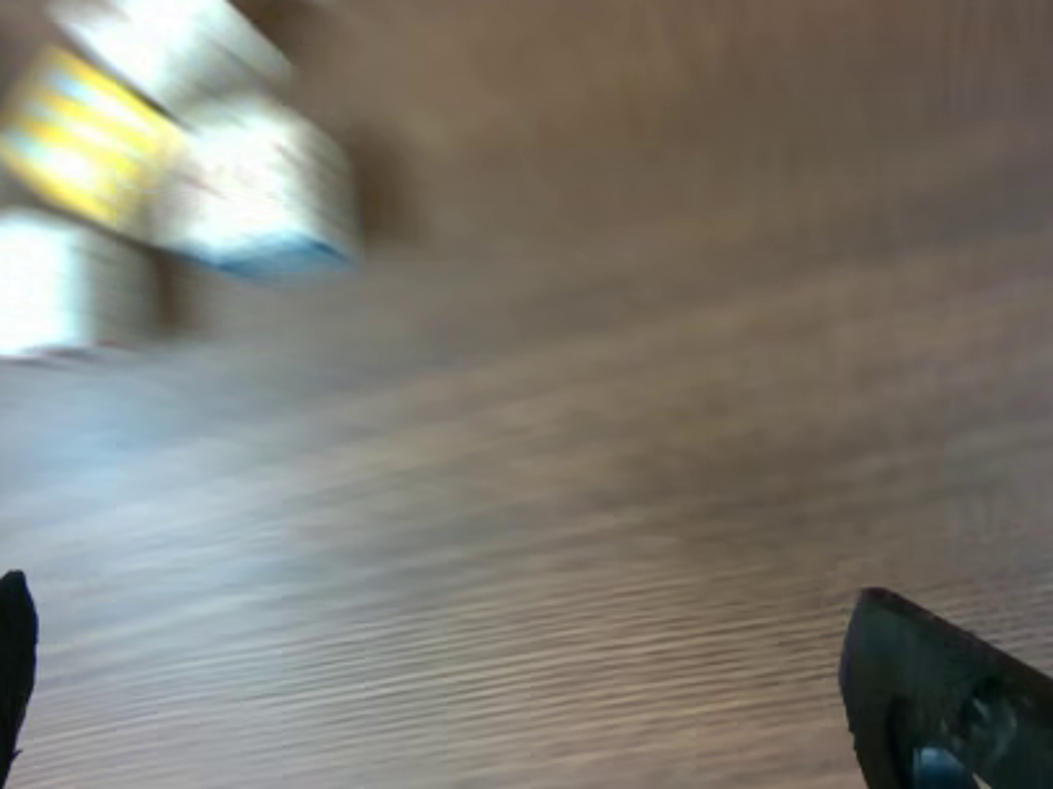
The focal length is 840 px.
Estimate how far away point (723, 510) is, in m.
0.184
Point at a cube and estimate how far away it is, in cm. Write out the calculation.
Pixel: (42, 283)
Edge pixels: (43, 213), (43, 355)
Apparent size = 355 - 213 = 142 px
True size ~ 3.5 cm
Distance = focal length * true size / apparent size = 840 * 3.5 / 142 = 20.7 cm
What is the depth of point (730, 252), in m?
0.191
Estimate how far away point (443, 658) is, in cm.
19.5
